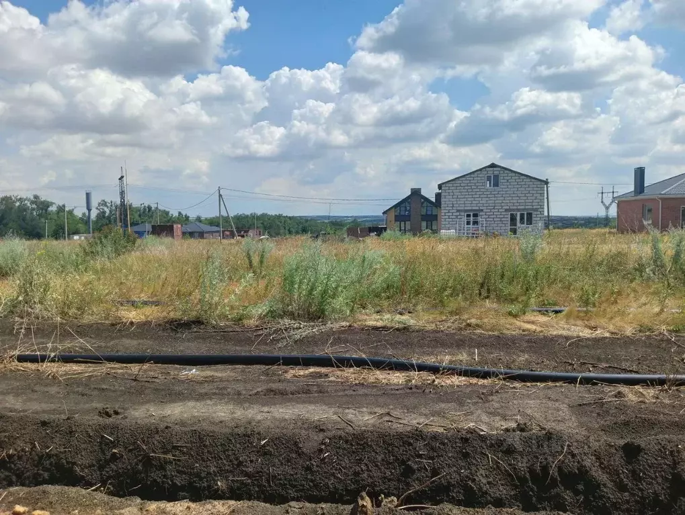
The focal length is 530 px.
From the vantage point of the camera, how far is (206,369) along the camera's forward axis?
5.87m

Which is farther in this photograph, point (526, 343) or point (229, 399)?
point (526, 343)

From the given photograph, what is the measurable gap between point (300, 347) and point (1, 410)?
3087 mm

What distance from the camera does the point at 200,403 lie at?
4785 millimetres

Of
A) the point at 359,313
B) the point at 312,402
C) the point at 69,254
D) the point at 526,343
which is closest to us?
the point at 312,402

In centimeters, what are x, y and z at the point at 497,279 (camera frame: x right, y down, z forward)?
(274, 39, 945)

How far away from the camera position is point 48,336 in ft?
24.3

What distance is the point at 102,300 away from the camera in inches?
345

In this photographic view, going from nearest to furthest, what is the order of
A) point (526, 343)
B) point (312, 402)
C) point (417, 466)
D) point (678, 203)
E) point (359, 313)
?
point (417, 466) → point (312, 402) → point (526, 343) → point (359, 313) → point (678, 203)

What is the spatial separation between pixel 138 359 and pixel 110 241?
1109cm

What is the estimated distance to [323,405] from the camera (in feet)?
15.2

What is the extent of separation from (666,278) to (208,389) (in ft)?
28.1

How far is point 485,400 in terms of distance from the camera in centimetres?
468

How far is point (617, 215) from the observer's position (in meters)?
37.9

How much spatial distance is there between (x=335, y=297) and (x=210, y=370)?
2507 mm

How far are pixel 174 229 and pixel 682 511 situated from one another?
49754 mm

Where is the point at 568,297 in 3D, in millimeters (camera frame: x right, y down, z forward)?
(3824, 671, 9039)

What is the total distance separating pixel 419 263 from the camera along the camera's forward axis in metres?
10.2

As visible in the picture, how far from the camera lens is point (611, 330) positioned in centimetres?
705

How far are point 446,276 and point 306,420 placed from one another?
5503 mm

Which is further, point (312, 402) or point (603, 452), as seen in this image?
point (312, 402)

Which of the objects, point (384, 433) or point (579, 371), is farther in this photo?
point (579, 371)

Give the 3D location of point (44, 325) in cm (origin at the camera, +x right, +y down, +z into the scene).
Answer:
(-443, 101, 793)
